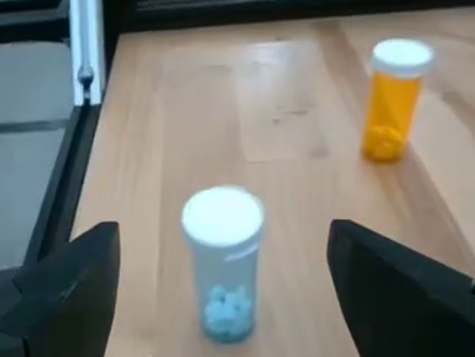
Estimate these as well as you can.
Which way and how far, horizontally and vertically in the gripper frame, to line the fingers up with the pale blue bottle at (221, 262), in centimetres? Right by 0.4 cm / down by 2.9 cm
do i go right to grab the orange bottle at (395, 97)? Yes
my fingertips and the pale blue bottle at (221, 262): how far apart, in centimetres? Approximately 4.6 cm
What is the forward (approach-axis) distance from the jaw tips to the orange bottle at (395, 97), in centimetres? Approximately 12.8 cm
